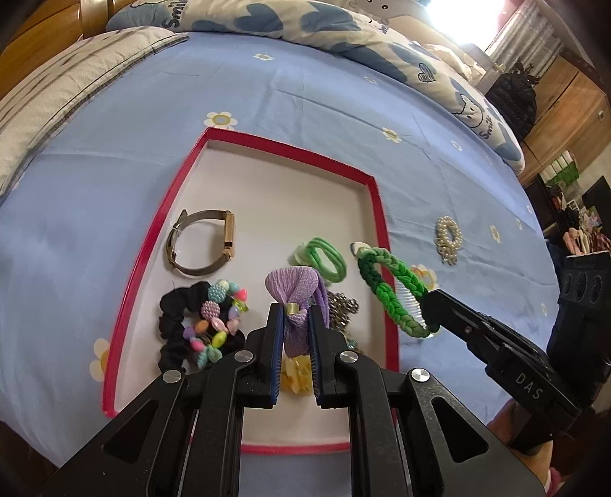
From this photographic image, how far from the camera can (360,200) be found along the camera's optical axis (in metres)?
0.283

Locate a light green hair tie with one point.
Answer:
(325, 258)

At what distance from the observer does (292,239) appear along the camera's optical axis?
0.225 meters

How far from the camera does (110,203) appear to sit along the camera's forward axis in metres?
0.179

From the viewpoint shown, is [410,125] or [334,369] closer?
[334,369]

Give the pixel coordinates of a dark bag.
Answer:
(512, 95)

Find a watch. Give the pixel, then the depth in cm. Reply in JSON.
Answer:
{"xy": [202, 240], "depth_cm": 19.4}

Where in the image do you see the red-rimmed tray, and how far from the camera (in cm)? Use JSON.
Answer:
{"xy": [376, 213], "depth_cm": 25.5}

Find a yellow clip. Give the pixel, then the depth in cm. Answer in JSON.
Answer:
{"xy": [296, 376], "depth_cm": 14.5}

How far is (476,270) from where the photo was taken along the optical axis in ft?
1.013

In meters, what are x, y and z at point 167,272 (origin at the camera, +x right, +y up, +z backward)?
(-0.103, -0.017, -0.171)

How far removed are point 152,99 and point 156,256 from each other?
10.82 inches

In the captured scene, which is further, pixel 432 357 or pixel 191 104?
pixel 191 104

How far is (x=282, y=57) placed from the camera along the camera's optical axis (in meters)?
0.444

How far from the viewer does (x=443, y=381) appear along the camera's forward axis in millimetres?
198

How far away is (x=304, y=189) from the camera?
0.260m

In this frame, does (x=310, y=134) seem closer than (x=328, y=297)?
No

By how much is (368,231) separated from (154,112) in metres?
0.332

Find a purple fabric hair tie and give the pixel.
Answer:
(296, 290)

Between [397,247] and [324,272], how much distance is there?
4.83 inches

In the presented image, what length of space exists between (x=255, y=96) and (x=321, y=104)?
12.3cm

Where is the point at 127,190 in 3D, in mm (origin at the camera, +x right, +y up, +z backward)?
(-171, 63, -191)

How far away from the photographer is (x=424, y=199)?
335 mm
